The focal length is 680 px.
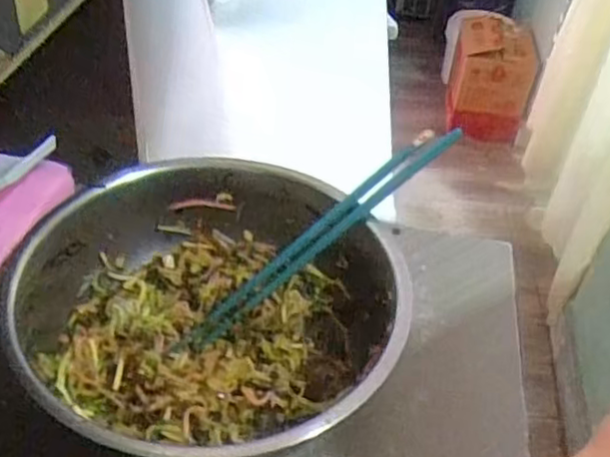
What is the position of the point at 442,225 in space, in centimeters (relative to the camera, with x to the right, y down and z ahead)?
(42.2, -1.1, 207.5)

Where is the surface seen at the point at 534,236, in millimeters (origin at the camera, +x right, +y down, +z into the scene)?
(709, 26, 2086)

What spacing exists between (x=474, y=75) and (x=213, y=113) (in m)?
1.277

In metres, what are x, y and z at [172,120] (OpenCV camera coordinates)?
(-0.238, -0.194, 1.229)

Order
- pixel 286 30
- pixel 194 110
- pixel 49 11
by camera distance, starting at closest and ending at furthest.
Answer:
pixel 49 11 → pixel 286 30 → pixel 194 110

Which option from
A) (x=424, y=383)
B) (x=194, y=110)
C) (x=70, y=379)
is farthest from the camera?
(x=194, y=110)

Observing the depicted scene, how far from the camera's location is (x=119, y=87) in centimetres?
48.1

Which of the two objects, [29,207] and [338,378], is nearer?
[338,378]

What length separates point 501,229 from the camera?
6.991 feet

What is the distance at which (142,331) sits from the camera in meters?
0.422

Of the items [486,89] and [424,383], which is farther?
[486,89]

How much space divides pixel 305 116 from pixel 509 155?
122.6 centimetres

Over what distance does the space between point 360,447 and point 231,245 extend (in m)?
0.168

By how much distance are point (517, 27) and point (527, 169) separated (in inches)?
21.24

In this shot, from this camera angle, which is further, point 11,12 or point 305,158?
point 305,158

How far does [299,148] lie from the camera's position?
4.380ft

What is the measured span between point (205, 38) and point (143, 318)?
70.0 cm

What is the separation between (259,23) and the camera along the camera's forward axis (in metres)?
1.034

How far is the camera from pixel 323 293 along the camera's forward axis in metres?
0.461

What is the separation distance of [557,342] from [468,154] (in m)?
0.812

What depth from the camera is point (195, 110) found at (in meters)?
1.210

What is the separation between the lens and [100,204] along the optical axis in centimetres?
43.9

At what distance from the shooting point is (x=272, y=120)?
49.34 inches
